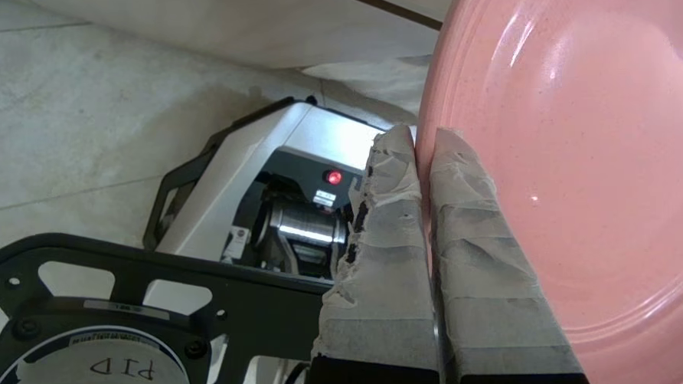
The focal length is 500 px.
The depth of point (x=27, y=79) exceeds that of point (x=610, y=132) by 79 cm.
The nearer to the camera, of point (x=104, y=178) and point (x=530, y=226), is point (x=530, y=226).
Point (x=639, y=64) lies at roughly 17 cm from the camera.
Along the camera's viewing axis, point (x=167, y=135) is 106 cm out.
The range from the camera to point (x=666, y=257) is 19 cm.
